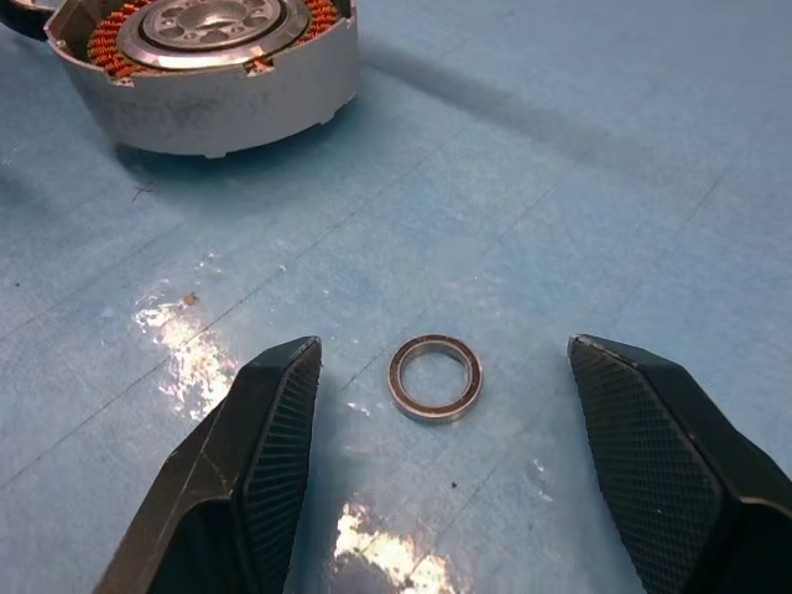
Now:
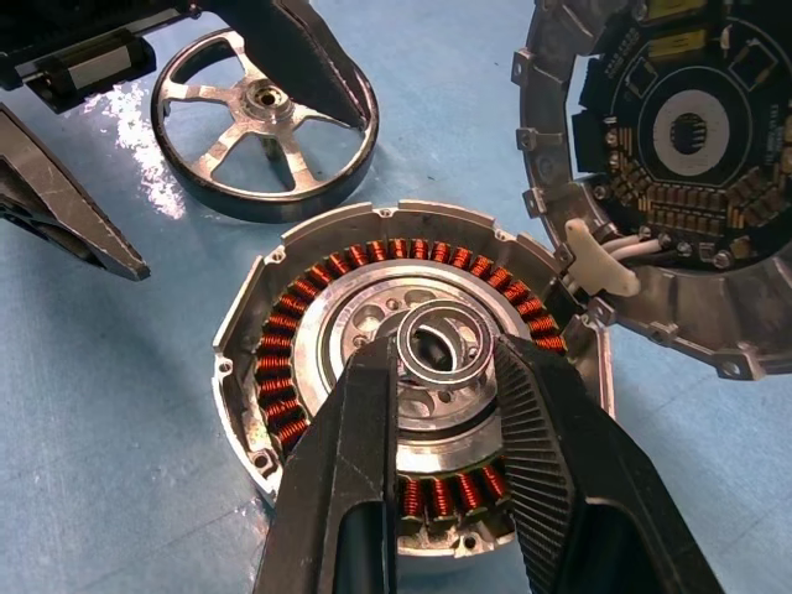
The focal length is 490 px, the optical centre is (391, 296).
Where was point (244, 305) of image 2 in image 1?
[69, 20]
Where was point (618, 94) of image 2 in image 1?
out of view
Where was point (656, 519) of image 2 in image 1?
on the gripper
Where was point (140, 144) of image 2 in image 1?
out of view
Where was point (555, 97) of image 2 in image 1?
out of view
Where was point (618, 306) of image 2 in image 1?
out of view
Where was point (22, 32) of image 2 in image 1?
out of view
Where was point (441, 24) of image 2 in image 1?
out of view
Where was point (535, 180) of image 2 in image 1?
out of view
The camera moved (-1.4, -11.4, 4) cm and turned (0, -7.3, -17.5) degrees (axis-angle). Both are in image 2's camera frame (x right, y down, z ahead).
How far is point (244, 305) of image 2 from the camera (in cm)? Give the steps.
In image 1: (69, 20)
Lens distortion: small
Without the rotation = (69, 20) rotated by (0, 7.3, 17.5) degrees = (240, -34)
Shift in y = -34 - 305 = -339 px
Pixels from centre = -34 - 296 = -330 px
Depth = (focal length * move down - pixels from centre * move ahead) / shift = (490 * (-11.4) - (-330) * 4) / (-339) = (-5586 - (-1320)) / (-339) = -4266 / (-339) = 12.6 cm
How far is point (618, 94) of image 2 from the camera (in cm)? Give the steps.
In image 1: out of view, so can't triangulate
Depth by eye ≈ 10.5 cm
